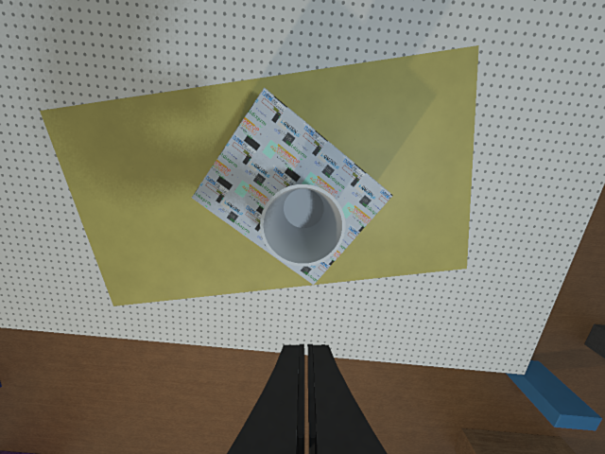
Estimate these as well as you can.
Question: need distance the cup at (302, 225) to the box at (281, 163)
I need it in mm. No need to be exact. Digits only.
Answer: 82

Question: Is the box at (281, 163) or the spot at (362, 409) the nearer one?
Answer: box at (281, 163)

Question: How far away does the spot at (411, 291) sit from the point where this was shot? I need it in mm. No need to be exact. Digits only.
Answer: 466

